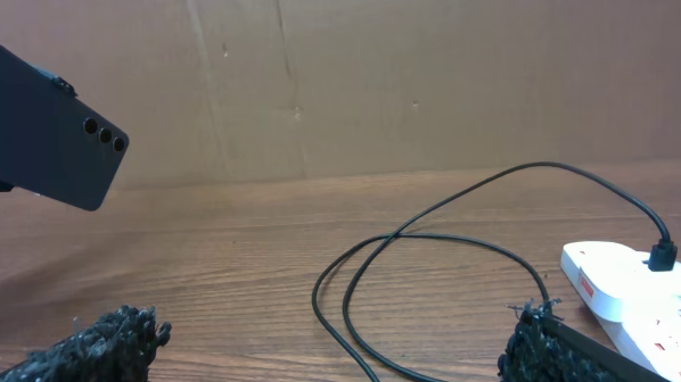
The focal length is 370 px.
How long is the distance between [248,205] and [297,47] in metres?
0.26

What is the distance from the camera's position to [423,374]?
28.3cm

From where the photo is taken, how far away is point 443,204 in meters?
0.52

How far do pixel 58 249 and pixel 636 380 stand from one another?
670mm

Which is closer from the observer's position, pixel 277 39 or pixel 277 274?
pixel 277 274

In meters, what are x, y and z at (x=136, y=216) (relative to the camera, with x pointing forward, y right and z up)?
(0.610, -0.341, -0.043)

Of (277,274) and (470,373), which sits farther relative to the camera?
(277,274)

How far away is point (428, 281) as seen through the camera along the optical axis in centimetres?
37.9

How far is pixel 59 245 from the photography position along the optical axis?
553 millimetres

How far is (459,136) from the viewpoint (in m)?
0.60

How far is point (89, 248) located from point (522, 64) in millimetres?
686

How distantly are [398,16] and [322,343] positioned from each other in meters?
0.46

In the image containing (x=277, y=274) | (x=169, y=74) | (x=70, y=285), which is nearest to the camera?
(x=277, y=274)

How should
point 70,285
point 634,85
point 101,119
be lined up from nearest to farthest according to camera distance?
1. point 101,119
2. point 70,285
3. point 634,85

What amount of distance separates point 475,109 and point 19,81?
54.2 cm

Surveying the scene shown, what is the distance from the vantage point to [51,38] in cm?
62.2

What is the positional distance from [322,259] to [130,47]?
493 mm

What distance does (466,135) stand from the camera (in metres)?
0.59

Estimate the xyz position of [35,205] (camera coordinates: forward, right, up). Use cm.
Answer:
(71.5, -60.0, -2.8)

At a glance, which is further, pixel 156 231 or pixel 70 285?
pixel 156 231

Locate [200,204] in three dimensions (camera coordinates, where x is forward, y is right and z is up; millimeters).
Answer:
(619, -235, -22)

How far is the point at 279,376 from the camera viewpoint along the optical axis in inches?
11.74

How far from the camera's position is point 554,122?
1.861ft
